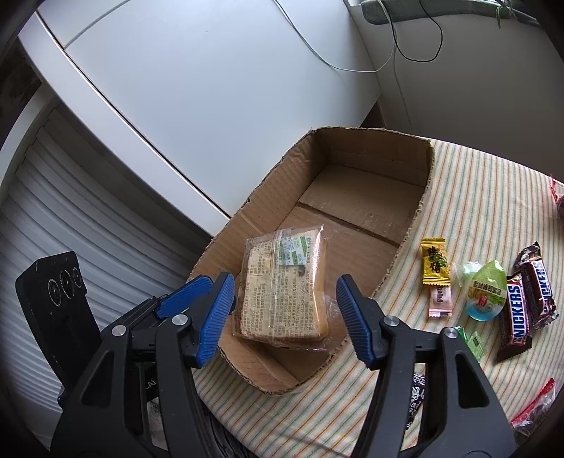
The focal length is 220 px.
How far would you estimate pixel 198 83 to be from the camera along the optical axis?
0.784 ft

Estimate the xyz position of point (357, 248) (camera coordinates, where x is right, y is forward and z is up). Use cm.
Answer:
(7.6, 21.2, -2.7)

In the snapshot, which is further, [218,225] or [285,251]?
[218,225]

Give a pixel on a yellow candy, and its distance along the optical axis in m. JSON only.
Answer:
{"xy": [435, 260], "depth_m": 0.157}

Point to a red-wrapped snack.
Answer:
(532, 409)

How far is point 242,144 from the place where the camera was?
12.66 inches

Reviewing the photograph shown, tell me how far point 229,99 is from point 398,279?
31.9 centimetres

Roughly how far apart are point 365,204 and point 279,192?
0.350ft

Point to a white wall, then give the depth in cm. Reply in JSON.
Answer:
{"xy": [212, 88], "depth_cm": 25.5}

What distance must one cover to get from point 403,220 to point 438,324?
111 millimetres

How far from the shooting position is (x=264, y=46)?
0.279m

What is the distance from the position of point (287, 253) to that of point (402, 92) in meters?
0.635

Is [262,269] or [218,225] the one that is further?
[218,225]

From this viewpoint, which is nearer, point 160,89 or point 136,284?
point 160,89

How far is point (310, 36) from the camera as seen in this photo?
32.8 centimetres

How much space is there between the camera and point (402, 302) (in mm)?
163

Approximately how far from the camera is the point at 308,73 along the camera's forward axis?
1.182ft

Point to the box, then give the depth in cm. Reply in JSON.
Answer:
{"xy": [370, 148], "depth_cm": 23.1}

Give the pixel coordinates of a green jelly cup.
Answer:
[486, 292]

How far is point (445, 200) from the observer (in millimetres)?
187

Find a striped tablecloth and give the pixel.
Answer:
(476, 183)

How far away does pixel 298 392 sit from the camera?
0.507ft

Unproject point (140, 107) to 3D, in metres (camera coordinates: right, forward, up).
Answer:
(-0.177, 0.198, 0.142)
